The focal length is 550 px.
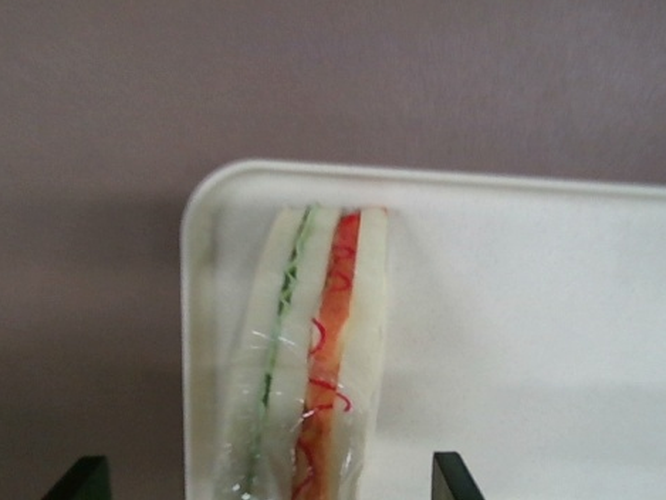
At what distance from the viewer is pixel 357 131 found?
23.6 cm

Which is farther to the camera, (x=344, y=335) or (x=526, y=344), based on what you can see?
(x=526, y=344)

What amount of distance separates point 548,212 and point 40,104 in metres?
0.228

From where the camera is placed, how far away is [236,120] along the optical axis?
241 mm

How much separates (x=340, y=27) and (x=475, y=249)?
4.24 inches

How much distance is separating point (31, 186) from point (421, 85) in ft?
0.597

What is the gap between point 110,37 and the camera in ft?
0.792

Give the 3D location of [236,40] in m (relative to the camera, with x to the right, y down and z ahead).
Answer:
(-0.040, -0.087, 0.235)

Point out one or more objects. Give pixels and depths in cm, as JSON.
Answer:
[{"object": "sandwich", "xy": [306, 408], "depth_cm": 19.0}]

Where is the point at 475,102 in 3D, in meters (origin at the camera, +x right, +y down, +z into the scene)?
(0.058, -0.060, 0.228)

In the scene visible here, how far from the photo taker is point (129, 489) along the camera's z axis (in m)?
0.283

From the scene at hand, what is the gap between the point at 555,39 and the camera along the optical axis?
22.1 cm

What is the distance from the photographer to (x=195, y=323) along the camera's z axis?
256 millimetres

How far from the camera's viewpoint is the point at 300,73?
23.5 cm

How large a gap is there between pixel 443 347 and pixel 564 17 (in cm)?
14.4

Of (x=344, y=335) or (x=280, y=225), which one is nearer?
(x=344, y=335)

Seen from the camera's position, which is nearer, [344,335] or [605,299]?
[344,335]

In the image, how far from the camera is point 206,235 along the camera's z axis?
0.248 metres
